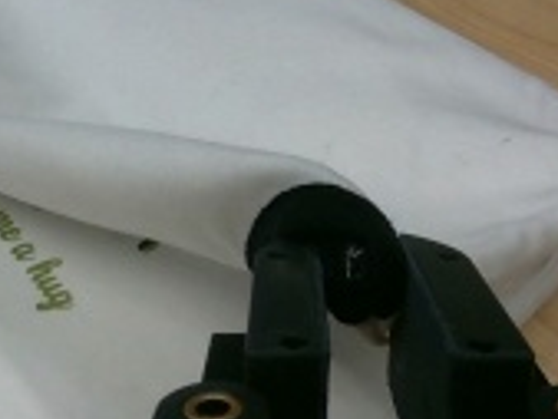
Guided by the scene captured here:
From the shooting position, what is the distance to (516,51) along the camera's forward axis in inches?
10.01

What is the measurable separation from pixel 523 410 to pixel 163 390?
0.101m

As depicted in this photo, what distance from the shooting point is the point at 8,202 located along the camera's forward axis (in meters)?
0.203

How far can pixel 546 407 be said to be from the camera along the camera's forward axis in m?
0.070

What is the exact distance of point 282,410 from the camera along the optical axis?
7.4 cm

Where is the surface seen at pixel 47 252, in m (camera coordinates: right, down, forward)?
(-0.061, 0.011, 0.188)

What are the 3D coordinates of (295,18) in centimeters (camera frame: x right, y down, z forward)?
(0.5, -5.7, 21.7)

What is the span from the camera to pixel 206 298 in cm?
17.5

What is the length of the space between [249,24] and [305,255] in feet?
0.433

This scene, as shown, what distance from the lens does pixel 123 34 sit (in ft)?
0.700

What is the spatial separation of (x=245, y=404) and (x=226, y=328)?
0.327 feet

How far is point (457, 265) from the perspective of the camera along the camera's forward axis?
0.095 metres

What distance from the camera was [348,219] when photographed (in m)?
0.103

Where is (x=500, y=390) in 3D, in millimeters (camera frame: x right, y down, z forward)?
(23, 19, 73)

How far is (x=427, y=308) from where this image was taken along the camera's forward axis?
84 mm
